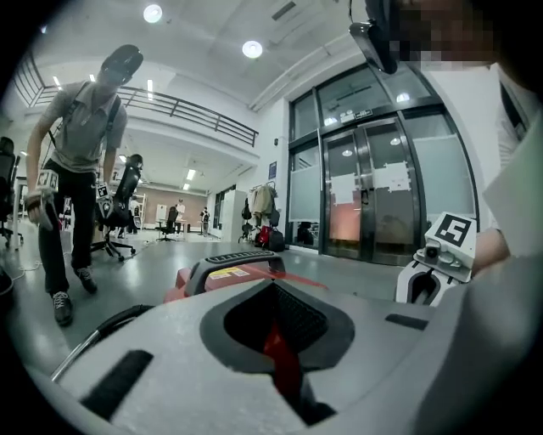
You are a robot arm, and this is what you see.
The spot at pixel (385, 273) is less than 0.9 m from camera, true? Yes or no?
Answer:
no
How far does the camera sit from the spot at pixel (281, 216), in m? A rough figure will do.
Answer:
Close to 3.1 m.
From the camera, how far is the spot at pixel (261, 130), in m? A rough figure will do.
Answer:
Close to 3.9 m.
